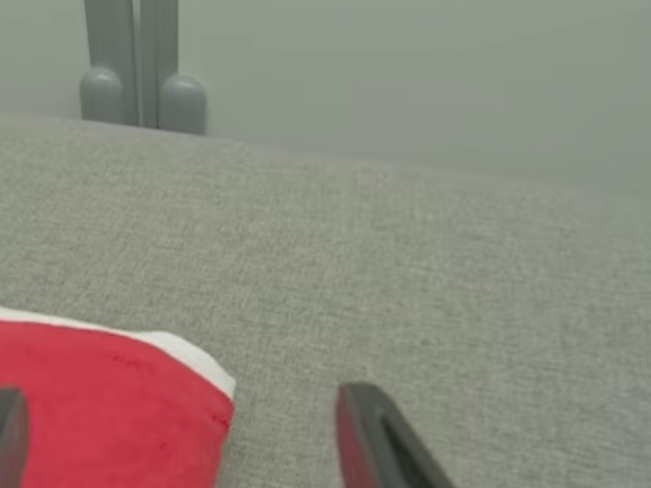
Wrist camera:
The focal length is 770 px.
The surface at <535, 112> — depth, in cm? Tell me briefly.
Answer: Measured from the camera, the surface at <535, 112> is 64 cm away.
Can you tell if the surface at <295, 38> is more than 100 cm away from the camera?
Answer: No
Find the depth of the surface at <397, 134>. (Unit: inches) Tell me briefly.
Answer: The camera is separated from the surface at <397, 134> by 26 in.
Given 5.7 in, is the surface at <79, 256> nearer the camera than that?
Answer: No
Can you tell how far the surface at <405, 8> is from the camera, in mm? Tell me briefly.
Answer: Measured from the camera, the surface at <405, 8> is 604 mm away.
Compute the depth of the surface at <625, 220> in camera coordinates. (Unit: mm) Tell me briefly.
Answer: From where the picture was taken, the surface at <625, 220> is about 332 mm away.
